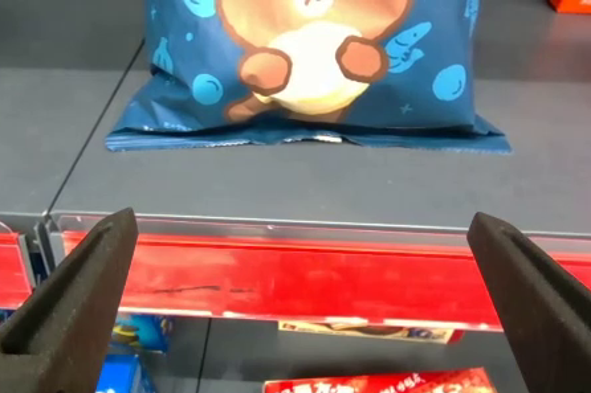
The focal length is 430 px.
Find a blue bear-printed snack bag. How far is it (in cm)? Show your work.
Pixel: (278, 70)
Endpoints: (153, 75), (471, 75)
Span in pixels = 471 - 153 = 318 px
Real span ~ 15.5 cm
Distance = focal length * real span / span in pixels = 430 * 15.5 / 318 = 21.0 cm
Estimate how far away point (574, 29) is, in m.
0.331
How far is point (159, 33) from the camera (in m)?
0.207
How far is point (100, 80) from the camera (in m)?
0.283
